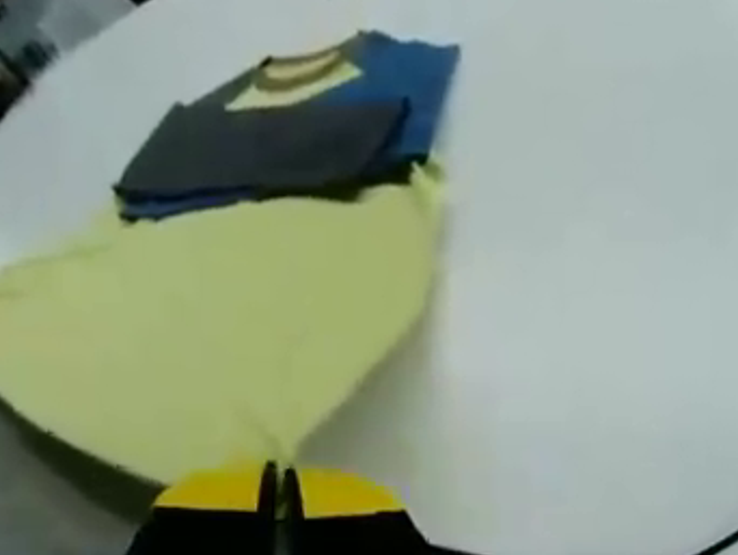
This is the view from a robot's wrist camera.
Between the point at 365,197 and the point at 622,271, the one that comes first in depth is the point at 622,271.
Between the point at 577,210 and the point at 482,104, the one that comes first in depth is the point at 577,210.
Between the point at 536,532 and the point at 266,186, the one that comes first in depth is the point at 536,532.
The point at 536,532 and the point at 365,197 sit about 202 millimetres from each other.
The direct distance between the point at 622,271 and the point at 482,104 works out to 161 millimetres.
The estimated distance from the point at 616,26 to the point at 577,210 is 205 millimetres.
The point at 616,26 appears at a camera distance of 300 millimetres.
